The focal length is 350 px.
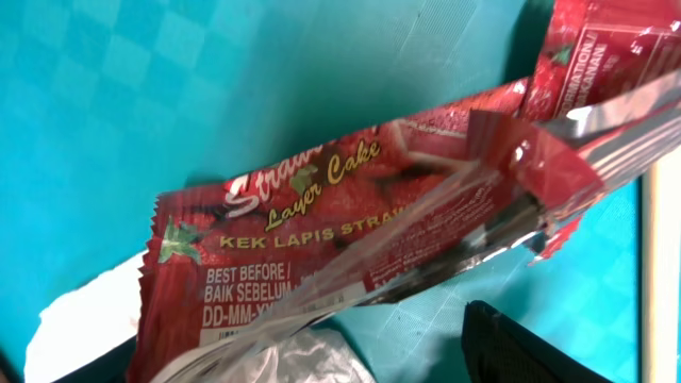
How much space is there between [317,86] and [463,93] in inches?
1.56

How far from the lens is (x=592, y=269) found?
0.339 feet

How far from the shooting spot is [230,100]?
0.324 feet

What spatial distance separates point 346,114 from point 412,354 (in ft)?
0.268

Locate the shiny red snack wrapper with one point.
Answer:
(351, 234)

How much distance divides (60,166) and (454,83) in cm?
12.2

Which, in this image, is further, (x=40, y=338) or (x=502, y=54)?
(x=40, y=338)

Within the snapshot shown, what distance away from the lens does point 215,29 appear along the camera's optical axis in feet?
0.309

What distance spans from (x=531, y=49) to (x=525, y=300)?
7.4cm

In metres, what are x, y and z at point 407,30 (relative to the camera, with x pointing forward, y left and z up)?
(0.090, -0.017, 0.043)

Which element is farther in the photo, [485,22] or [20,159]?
[20,159]

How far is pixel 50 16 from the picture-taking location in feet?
0.318

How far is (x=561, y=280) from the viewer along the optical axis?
0.344 ft

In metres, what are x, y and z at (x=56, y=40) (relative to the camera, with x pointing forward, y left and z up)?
(0.098, 0.082, 0.044)

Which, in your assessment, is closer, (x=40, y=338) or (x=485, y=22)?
(x=485, y=22)

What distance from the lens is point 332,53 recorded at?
0.093 m

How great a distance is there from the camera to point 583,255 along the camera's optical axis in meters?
0.102

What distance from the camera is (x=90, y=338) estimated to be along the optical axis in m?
0.106
